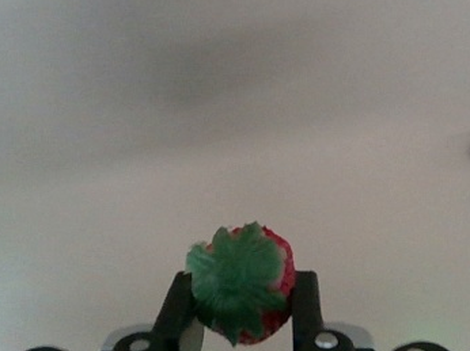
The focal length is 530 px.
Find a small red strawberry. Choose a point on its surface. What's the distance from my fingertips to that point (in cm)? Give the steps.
Where the fingertips would meet: pixel (245, 297), depth ≈ 16.4 cm
Small red strawberry: pixel (239, 285), depth ≈ 14.0 cm
Forward = object depth - fingertip depth = 14.0 - 16.4 = -2.4 cm
Right of the fingertips ≈ 0.0 cm
Down from the fingertips ≈ -1.2 cm
Distance = √(forward² + right² + down²) = √((-2.4)² + 0.0² + (-1.2)²) = 2.7 cm
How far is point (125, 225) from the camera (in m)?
0.420
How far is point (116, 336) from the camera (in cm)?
51.7
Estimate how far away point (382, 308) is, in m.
0.452
